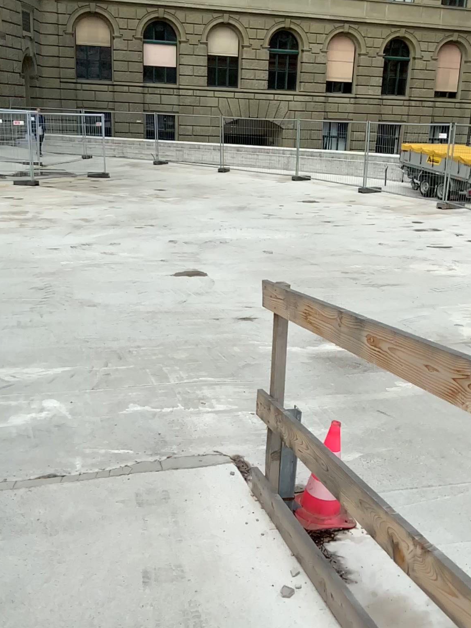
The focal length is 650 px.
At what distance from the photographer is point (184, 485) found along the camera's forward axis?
325 cm

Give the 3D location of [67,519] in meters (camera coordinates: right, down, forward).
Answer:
(-0.75, 0.91, 2.93)

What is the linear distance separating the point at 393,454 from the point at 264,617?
1.69 m

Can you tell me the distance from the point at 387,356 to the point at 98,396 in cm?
295

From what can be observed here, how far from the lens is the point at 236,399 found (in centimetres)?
442

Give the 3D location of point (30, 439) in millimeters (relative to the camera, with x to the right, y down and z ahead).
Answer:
(-1175, 720, 3786)

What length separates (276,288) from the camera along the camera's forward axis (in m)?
2.83

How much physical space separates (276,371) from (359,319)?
107cm

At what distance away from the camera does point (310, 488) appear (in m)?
3.17

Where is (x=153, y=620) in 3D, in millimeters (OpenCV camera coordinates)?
(-278, 1045, 2242)

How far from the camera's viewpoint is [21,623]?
7.36ft

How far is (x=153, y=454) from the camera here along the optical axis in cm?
362

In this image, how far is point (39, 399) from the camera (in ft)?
14.3

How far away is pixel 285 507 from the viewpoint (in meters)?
3.07

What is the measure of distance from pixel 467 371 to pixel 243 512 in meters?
1.77

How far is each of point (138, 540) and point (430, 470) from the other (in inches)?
66.2

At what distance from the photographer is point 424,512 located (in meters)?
3.21
